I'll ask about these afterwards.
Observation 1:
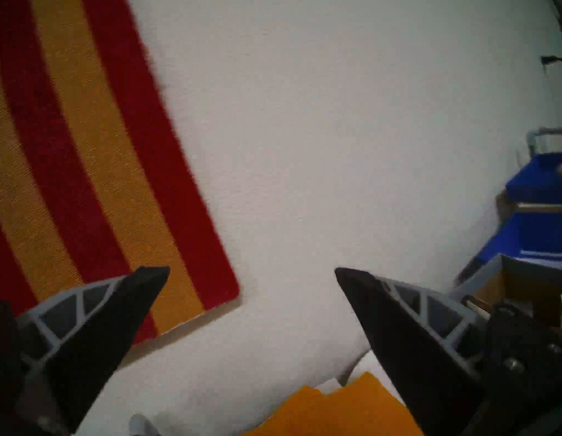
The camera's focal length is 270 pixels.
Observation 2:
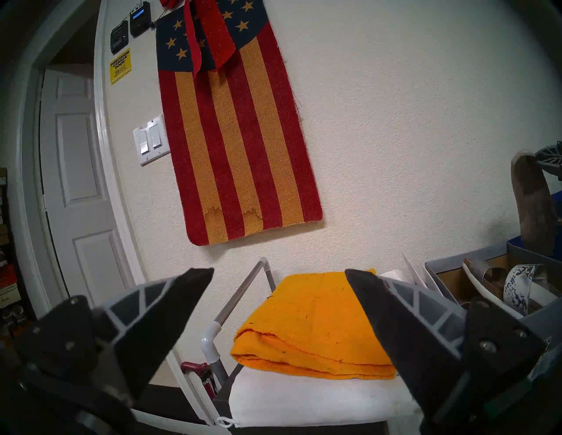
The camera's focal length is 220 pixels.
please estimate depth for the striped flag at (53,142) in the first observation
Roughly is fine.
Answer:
Maybe 0.20 meters.
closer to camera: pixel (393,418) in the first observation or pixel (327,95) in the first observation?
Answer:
Going with pixel (393,418) in the first observation.
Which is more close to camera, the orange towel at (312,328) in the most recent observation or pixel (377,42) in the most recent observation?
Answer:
That's the orange towel at (312,328) in the most recent observation.
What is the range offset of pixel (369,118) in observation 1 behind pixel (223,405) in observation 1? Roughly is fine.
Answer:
0.05 meters, approximately.
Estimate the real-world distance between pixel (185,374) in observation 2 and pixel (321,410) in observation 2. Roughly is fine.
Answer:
The distance is about 0.67 meters.
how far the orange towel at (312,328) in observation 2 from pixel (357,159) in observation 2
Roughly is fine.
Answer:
It comes to 0.37 meters.
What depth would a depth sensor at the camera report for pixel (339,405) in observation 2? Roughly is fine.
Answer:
0.15 meters, roughly.
